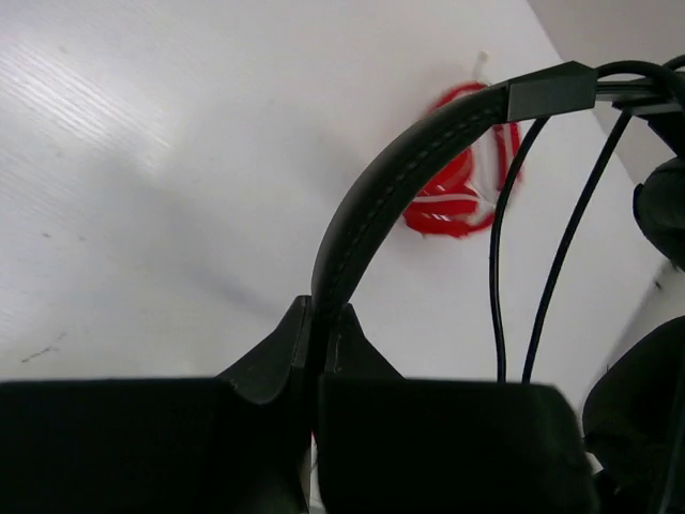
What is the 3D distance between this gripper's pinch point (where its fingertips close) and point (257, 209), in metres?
0.301

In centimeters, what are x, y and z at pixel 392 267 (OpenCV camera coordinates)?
(6.2, 0.8, 52.6)

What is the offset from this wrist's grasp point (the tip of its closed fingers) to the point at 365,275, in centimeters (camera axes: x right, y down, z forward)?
(3.4, 0.1, 36.1)

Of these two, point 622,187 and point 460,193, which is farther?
point 622,187

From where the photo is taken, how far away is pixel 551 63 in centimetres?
56.8

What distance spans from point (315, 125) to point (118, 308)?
264 millimetres

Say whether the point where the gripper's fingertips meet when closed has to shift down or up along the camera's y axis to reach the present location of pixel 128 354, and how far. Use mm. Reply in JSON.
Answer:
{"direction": "down", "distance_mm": 75}

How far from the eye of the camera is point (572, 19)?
1.676 feet

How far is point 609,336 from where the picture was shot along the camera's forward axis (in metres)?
0.805

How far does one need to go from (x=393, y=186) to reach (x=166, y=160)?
33.2 centimetres

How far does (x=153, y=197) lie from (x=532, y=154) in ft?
1.629

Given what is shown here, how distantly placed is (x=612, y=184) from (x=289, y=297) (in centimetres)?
57.9

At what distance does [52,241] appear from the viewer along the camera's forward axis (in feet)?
1.166

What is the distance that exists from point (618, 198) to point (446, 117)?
749 millimetres

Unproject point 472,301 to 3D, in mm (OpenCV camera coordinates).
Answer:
(187, 59, 606)

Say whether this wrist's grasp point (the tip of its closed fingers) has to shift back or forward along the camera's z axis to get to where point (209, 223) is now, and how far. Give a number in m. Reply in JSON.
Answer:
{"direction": "forward", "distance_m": 0.262}

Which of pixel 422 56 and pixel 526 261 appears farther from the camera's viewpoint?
pixel 526 261

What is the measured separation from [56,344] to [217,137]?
239 millimetres

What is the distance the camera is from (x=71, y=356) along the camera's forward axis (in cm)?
38.3

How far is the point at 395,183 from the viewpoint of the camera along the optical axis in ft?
0.348

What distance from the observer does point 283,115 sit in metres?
0.419

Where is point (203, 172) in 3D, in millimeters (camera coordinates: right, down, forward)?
(-132, -83, 398)

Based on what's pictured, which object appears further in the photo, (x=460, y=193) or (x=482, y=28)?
(x=482, y=28)

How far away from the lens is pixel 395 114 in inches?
18.75

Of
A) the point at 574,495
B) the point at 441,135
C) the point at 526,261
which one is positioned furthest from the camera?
the point at 526,261

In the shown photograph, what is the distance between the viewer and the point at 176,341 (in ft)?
1.392

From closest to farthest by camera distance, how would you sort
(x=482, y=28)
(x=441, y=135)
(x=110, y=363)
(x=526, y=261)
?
(x=441, y=135), (x=110, y=363), (x=482, y=28), (x=526, y=261)
